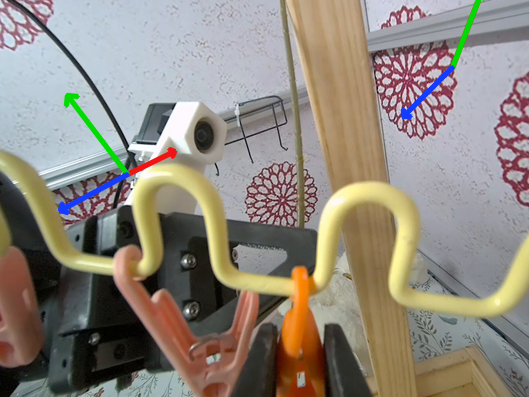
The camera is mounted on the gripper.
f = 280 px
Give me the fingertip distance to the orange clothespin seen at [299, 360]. 12 mm.
